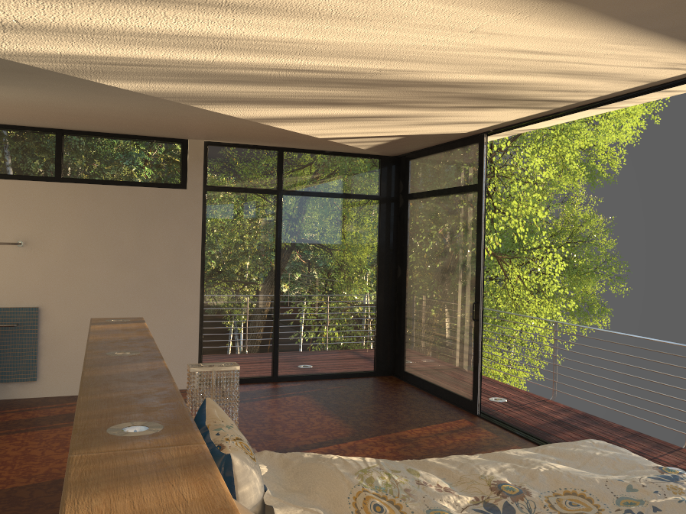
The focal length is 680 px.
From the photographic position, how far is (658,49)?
9.07ft

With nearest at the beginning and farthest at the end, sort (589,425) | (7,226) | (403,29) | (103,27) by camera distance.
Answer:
(103,27)
(403,29)
(589,425)
(7,226)

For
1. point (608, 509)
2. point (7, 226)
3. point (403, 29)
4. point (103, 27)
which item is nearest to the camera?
point (103, 27)

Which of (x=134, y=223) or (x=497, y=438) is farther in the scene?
(x=134, y=223)

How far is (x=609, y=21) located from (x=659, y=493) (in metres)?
1.69

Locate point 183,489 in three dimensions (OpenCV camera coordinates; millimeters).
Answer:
(-321, 469, 1401)

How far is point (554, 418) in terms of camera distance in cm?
578

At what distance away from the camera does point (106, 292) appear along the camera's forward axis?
259 inches

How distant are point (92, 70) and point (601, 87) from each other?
2.81 metres

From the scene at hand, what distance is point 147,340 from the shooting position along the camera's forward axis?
11.3 ft

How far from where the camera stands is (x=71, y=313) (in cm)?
649

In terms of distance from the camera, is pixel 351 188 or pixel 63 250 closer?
pixel 63 250

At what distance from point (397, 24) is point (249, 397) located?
509 cm

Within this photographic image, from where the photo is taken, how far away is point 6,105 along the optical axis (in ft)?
12.3

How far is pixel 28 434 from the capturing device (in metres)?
5.24

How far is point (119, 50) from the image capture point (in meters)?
1.94

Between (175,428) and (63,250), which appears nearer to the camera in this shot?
(175,428)

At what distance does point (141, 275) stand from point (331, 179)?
2204mm

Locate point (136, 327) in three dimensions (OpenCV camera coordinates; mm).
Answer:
(-1169, 398, 3944)

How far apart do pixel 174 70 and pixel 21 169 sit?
4.78 metres

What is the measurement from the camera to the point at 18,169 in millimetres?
6387

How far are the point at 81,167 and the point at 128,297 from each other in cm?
130

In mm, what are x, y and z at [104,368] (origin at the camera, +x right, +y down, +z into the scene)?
(-915, 429, 2685)
